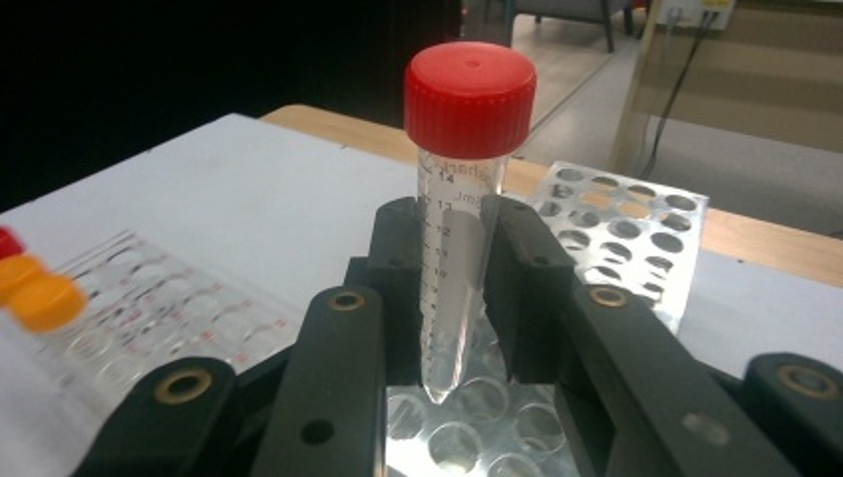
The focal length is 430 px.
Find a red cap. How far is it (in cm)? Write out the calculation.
Location: (470, 80)
Edges: (406, 100), (531, 100)
Size in pixels = 531 − 406 = 125 px
Actual size ≈ 1.7 cm
Depth = focal length × actual size ÷ size in pixels = 430 × 1.7 ÷ 125 = 5.8 cm
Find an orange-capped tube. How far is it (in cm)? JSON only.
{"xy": [48, 303], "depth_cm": 15.6}
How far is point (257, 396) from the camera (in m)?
0.064
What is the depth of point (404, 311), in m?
0.076
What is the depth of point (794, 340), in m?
0.281
